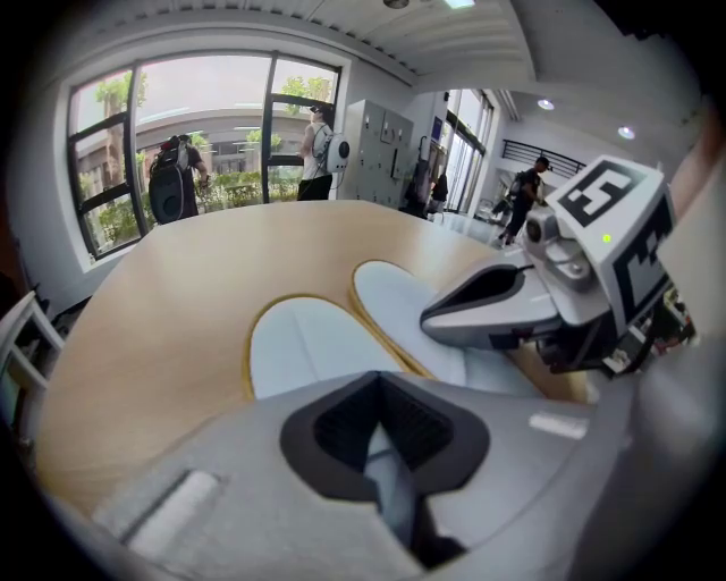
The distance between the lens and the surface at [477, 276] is 0.12 metres.
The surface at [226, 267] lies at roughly 0.19 metres from the camera.
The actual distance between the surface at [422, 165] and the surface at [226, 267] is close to 3.19 metres.
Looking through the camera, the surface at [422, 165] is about 2.41 metres away.
